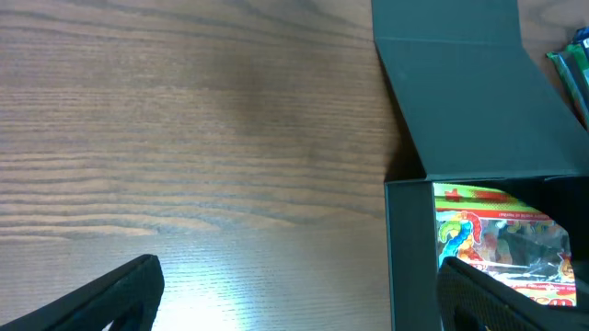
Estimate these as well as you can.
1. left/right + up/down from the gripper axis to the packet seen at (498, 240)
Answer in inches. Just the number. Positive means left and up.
[-8.1, -5.0]
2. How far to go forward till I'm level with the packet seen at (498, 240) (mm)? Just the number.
166
